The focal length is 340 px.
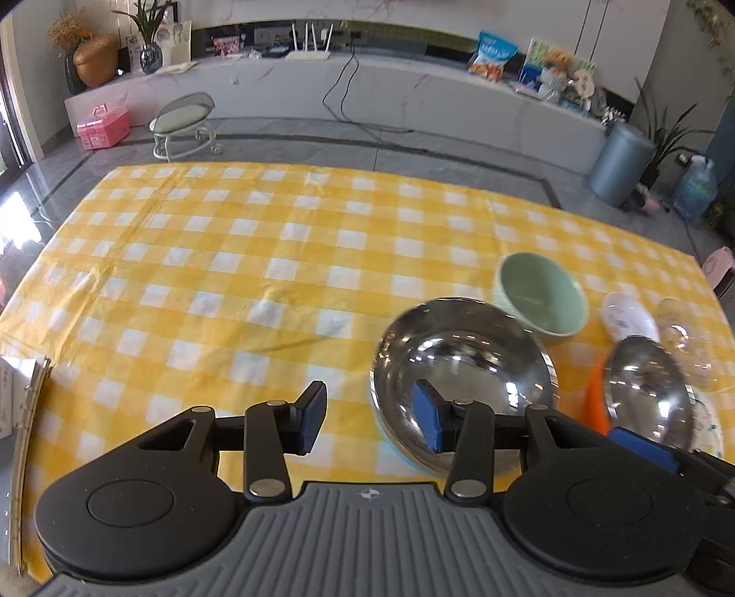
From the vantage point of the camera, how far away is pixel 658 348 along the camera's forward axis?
0.231 m

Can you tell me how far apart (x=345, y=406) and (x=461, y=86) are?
4.909ft

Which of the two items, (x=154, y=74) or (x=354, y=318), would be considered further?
(x=154, y=74)

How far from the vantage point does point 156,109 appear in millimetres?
1350

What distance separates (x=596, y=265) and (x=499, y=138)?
1.298m

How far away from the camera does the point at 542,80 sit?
49.08 inches

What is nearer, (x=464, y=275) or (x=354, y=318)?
(x=354, y=318)

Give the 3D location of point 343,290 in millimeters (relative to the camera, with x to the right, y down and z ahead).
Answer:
(-24, -15, 325)

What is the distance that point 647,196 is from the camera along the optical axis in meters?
1.305

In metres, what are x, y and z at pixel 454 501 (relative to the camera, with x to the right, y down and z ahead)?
(0.017, 0.038, 0.057)

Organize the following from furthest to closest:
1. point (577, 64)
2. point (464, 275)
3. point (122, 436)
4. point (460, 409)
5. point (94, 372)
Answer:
point (577, 64)
point (464, 275)
point (94, 372)
point (122, 436)
point (460, 409)

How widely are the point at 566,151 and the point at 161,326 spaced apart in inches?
70.63

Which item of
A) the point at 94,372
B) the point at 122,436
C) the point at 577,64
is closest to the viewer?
the point at 122,436

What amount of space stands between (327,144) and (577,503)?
4.778 feet

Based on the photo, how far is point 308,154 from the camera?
48.90 inches

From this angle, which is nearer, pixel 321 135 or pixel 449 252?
pixel 449 252

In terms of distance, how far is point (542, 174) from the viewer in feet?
4.503

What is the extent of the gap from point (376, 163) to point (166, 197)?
98.3 centimetres

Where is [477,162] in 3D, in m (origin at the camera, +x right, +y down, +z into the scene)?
(0.470, -0.623, 1.340)

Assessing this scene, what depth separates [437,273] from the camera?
0.350 m

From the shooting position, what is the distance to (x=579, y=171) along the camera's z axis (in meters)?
1.443

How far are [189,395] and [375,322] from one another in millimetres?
174

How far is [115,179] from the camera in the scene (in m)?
0.424
